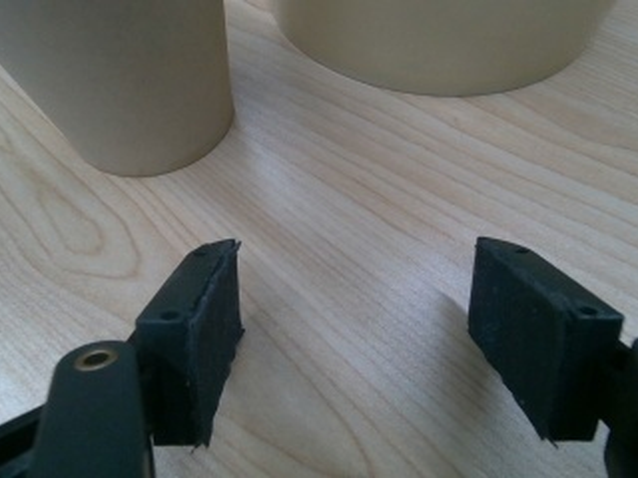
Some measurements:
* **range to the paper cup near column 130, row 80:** 10.2 centimeters
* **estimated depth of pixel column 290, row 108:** 14.6 centimeters
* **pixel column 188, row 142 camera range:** 12.7 centimeters
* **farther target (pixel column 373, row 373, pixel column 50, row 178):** pixel column 50, row 178
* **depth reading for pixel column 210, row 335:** 7.0 centimeters
